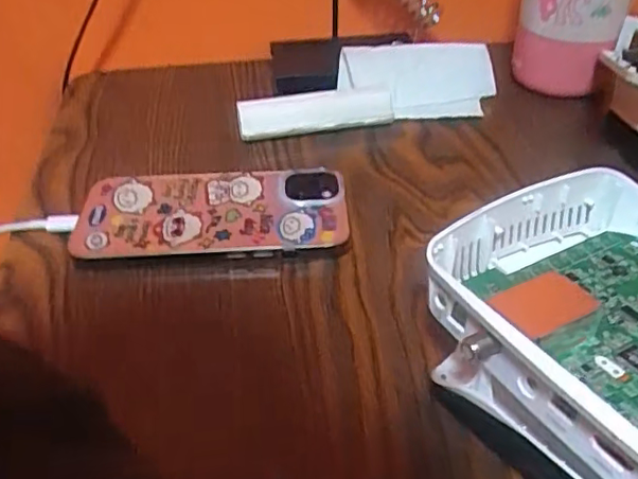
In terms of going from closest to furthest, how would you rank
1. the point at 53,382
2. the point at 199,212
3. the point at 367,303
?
the point at 53,382, the point at 367,303, the point at 199,212

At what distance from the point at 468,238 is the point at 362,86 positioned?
7.75 inches

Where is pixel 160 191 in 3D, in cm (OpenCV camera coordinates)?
(-9.1, -2.8, 36.5)

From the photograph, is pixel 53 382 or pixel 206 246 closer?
pixel 53 382

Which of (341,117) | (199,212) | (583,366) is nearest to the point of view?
(583,366)

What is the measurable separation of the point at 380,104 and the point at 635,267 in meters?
0.203

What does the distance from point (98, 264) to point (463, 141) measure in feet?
0.767

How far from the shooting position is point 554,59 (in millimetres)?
415

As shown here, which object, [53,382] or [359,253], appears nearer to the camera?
[53,382]

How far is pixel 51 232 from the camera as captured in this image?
1.156ft

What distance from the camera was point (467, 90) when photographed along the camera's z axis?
1.426 ft

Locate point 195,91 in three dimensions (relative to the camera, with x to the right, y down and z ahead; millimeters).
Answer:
(-96, -115, 497)

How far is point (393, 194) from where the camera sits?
0.363m

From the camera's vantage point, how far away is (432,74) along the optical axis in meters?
0.425

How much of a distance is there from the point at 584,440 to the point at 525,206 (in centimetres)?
10.4

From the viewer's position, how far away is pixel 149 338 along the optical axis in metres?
0.323

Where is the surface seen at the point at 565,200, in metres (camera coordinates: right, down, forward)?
(0.108, -0.017, 0.281)

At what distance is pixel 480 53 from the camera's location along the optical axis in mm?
430

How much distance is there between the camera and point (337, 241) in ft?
1.072

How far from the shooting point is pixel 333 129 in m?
0.421

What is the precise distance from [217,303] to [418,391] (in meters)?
0.113

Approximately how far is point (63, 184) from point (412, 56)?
24.6cm
